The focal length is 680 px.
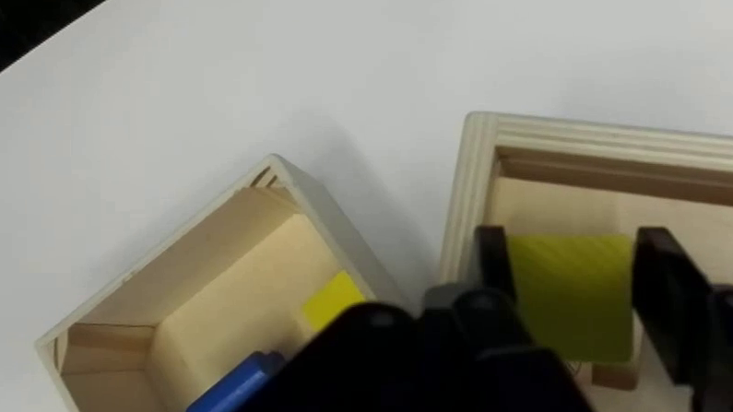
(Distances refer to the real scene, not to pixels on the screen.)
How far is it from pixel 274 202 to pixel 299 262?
0.124 ft

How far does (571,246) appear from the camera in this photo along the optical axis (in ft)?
0.544

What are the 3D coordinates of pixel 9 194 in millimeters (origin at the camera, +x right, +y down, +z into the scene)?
(-199, -7, 408)

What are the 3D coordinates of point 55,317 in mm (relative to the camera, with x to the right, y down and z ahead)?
(-164, 59, 385)

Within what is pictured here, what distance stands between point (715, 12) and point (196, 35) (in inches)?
10.96

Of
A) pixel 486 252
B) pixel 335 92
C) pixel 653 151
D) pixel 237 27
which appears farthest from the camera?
pixel 237 27

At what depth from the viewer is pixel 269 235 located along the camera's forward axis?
35.1 cm

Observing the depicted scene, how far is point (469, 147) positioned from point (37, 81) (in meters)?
0.324

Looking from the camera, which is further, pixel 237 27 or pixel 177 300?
pixel 237 27

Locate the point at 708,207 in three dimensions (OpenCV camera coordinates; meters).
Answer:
(0.095, 0.001, 0.179)

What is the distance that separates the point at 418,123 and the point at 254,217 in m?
0.096

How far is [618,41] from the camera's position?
0.327 m

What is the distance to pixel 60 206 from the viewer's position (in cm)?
39.8

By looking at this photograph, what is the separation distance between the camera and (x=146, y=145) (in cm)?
39.0

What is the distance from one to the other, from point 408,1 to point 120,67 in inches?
6.71

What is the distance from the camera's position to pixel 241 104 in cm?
37.9

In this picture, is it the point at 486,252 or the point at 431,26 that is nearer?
the point at 486,252

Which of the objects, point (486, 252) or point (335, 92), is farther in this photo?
point (335, 92)

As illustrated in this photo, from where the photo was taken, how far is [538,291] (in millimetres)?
164

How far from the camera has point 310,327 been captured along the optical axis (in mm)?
332

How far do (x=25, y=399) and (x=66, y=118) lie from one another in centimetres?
15.4

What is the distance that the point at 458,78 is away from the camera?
13.64 inches

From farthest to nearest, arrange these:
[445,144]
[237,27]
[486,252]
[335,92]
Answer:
1. [237,27]
2. [335,92]
3. [445,144]
4. [486,252]
